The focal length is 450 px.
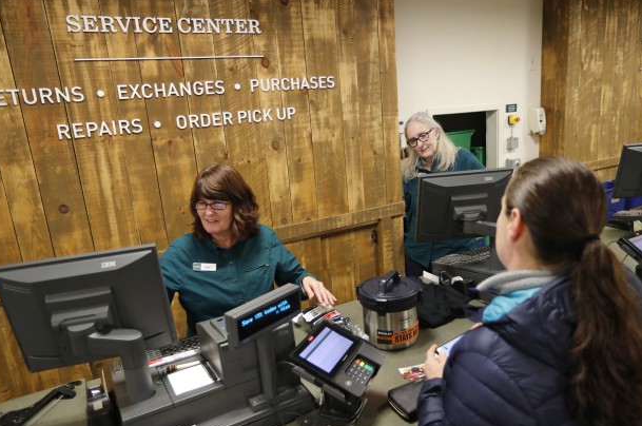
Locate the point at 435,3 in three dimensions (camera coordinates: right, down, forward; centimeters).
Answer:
(93, -169, 366)

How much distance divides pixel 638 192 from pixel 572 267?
7.34 ft

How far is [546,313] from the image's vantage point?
2.73ft

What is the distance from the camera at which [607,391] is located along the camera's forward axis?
811 millimetres

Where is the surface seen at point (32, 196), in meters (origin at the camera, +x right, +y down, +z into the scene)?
(-1.48, -0.08, 2.39)

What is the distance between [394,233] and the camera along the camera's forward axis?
136 inches

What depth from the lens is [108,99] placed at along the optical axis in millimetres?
2479

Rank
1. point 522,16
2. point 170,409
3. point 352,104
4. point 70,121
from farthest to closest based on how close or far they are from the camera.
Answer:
point 522,16, point 352,104, point 70,121, point 170,409

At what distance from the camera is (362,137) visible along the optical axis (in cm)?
321

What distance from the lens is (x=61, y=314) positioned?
121 cm

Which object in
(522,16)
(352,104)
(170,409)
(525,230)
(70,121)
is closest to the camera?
(525,230)

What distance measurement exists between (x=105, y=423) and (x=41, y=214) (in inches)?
58.4

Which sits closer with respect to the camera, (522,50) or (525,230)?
(525,230)

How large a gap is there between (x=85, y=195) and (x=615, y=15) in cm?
487

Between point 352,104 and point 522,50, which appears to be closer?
point 352,104

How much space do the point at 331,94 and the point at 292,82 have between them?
0.96 ft

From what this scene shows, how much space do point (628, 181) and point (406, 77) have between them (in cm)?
178

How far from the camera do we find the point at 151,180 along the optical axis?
2645 mm

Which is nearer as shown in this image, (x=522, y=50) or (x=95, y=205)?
(x=95, y=205)

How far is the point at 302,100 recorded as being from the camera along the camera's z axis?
9.76 ft

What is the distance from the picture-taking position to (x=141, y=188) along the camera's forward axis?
2631mm

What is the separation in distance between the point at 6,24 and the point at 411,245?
245 centimetres

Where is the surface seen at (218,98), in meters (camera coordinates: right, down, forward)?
(-0.61, -0.68, 2.74)
